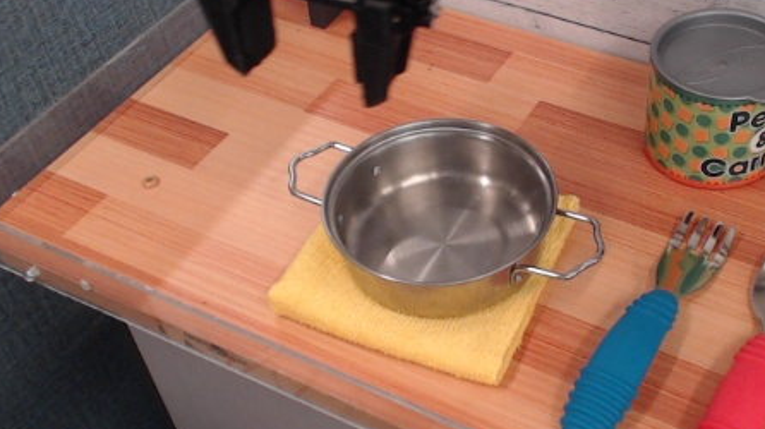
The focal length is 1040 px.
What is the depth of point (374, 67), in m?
0.385
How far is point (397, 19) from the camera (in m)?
0.372
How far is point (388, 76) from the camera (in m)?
0.389
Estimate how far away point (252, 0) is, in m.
0.404
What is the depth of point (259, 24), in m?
0.415
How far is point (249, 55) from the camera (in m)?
0.412
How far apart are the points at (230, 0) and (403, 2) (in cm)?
6.8
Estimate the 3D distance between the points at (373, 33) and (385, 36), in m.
0.005
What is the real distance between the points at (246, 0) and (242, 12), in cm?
0.7
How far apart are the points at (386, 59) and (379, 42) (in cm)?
0.8
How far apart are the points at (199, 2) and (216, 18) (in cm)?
0.8
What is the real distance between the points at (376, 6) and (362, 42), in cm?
1.8
